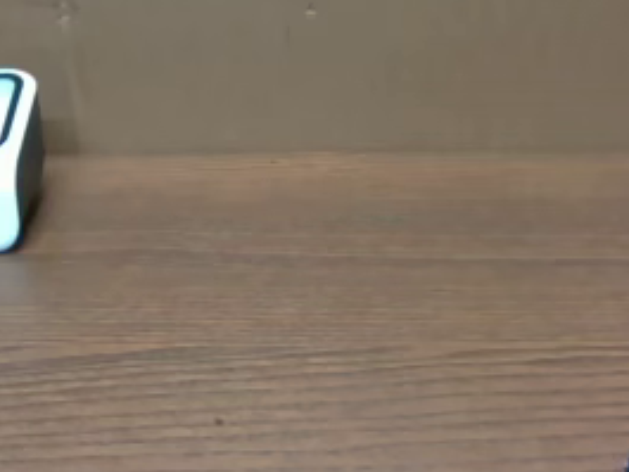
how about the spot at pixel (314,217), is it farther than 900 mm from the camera No.
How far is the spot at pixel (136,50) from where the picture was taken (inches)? 23.6 in.
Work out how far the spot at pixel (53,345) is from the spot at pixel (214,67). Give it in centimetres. 28.4 cm.
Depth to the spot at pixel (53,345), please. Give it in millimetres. 411 mm.
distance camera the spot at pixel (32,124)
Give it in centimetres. 51.4 cm.
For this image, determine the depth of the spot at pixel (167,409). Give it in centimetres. 37.2 cm.
